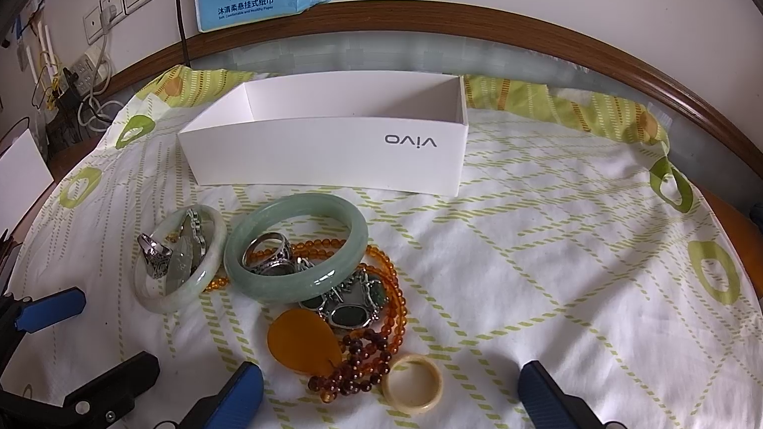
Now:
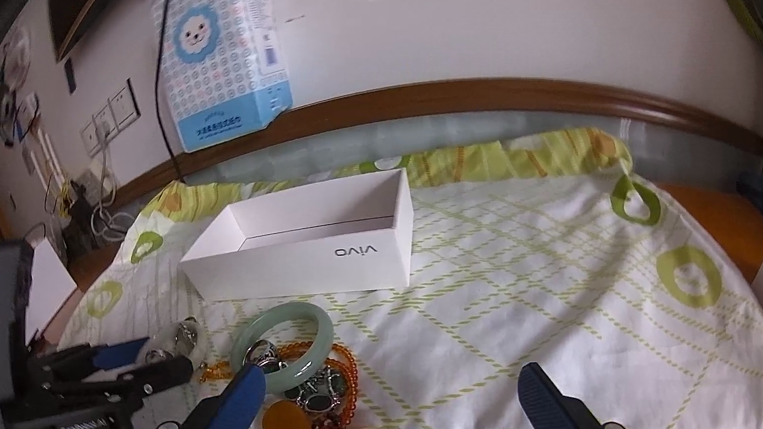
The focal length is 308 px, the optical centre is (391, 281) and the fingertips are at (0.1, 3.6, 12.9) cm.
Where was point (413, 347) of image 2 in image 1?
[464, 263]
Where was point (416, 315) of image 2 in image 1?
[466, 229]
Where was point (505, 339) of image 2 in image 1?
[561, 276]
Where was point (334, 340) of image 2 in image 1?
[368, 242]
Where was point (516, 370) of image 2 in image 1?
[573, 313]
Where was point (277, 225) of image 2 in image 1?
[296, 111]
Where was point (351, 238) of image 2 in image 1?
[408, 125]
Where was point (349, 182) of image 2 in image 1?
[395, 76]
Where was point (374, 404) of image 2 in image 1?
[420, 325]
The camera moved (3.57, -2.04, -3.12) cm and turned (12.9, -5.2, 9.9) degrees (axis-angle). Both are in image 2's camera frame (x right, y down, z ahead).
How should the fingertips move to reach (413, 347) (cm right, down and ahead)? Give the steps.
Same point in image 1: (464, 263)
Lens distortion: small
Corrected for the turn = (464, 263) rotated by (-12.9, 5.2, -9.9) degrees = (497, 318)
Disparity in x = 497 - 413 = 84 px
Pixels from centre = 497 - 391 = 106 px
Depth = (focal length × move right - pixels from centre × move ahead) / disparity = (308 × 3.57 - 106 × (-3.12)) / 84 = (1099.56 - (-330.72)) / 84 = 1430.28 / 84 = 17.0 cm
Right of the camera = (x - centre x) × depth / focal length = (413 - 391) × 17.0 / 308 = 1.2 cm
Down from the camera = (y - centre y) × depth / focal length = (347 - 281) × 17.0 / 308 = 3.6 cm
From the fingertips = (right, down, depth) - fingertips = (1.2, 3.6, 17.0) - (0.1, 3.6, 12.9) = (1.1, 0.0, 4.1) cm
Between the fingers? no
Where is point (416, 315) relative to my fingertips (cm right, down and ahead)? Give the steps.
Same point in image 1: (466, 229)
Lens distortion: small
Corrected for the turn = (466, 229) rotated by (-12.9, 5.2, -9.9) degrees = (490, 283)
Disparity in x = 490 - 416 = 74 px
Pixels from centre = 490 - 391 = 99 px
Depth = (focal length × move right - pixels from centre × move ahead) / disparity = (308 × 3.57 - 99 × (-3.12)) / 74 = (1099.56 - (-308.88)) / 74 = 1408.44 / 74 = 19.0 cm
Right of the camera = (x - centre x) × depth / focal length = (416 - 391) × 19.0 / 308 = 1.5 cm
Down from the camera = (y - centre y) × depth / focal length = (315 - 281) × 19.0 / 308 = 2.1 cm
From the fingertips = (right, down, depth) - fingertips = (1.5, 2.1, 19.0) - (0.1, 3.6, 12.9) = (1.4, -1.5, 6.1) cm
Between the fingers? no
